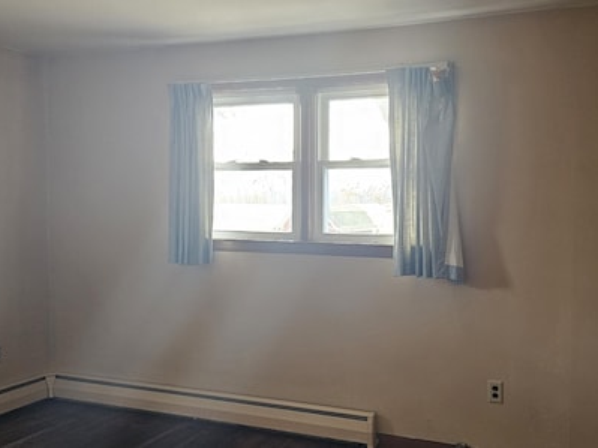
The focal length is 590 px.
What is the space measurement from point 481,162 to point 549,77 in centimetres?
52

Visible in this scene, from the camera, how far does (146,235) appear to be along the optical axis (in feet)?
12.5

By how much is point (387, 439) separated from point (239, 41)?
7.99 ft

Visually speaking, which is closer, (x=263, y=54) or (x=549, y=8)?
(x=549, y=8)

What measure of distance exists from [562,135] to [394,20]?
103cm

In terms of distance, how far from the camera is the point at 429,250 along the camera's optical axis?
297 cm

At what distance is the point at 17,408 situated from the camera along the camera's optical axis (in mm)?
3896

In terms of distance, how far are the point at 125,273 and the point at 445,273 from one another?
82.6 inches

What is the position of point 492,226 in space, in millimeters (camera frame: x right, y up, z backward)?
(987, -15, -2921)

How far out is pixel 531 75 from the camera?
281cm

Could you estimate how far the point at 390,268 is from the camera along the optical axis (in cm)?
316

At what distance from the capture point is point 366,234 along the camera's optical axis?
10.7ft

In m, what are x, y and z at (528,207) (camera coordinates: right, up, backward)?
(1.14, 0.08, -2.84)

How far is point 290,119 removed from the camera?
3.46 meters

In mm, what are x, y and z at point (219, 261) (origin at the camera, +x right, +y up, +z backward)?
(-478, -228, -3608)

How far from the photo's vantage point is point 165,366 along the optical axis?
3788mm

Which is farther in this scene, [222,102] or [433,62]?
[222,102]

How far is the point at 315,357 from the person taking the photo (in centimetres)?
337

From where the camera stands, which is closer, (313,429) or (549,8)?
(549,8)

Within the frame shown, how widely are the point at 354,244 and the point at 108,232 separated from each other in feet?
5.57

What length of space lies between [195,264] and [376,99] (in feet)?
4.78
